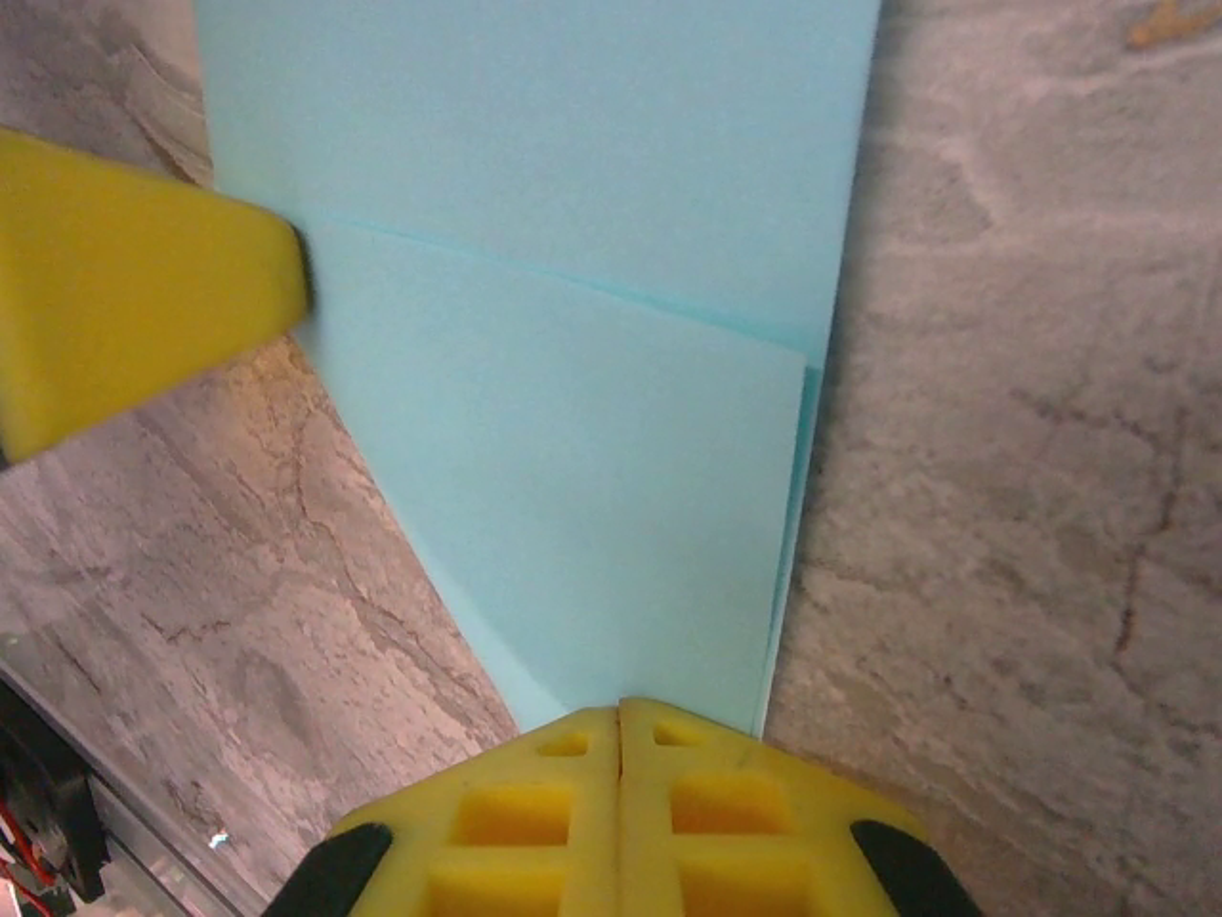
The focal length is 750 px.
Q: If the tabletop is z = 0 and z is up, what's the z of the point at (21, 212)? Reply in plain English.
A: Its height is 1.3 inches.
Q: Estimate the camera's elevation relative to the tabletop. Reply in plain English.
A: The camera is at 2.5 inches.
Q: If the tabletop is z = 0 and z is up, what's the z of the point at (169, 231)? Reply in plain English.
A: It's 0.7 inches up.
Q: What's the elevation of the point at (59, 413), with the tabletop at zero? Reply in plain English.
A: It's 1.4 inches up.
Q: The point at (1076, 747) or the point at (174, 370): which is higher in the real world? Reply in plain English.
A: It's the point at (174, 370).
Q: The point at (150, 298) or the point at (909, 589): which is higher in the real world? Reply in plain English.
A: It's the point at (150, 298).
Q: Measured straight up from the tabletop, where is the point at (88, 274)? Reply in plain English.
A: Its height is 1.1 inches.
